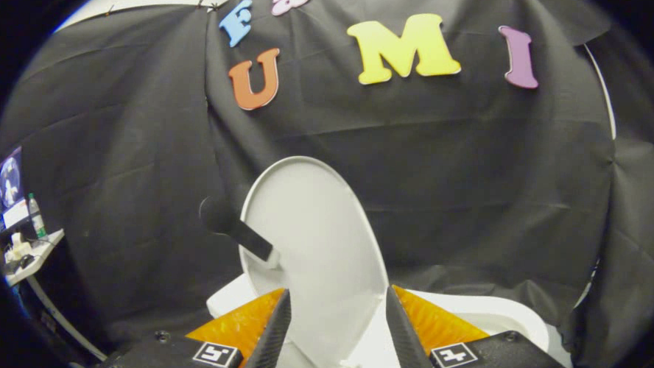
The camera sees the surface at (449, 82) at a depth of 73 centimeters.
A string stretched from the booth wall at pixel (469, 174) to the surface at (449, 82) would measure 43 centimeters.
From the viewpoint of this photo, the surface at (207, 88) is 103 centimeters away.
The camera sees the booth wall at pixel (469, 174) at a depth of 83 centimeters.
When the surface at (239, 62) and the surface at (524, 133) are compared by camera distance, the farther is the surface at (239, 62).
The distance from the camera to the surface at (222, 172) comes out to 117 centimeters.
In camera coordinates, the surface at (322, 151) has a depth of 104 centimeters.
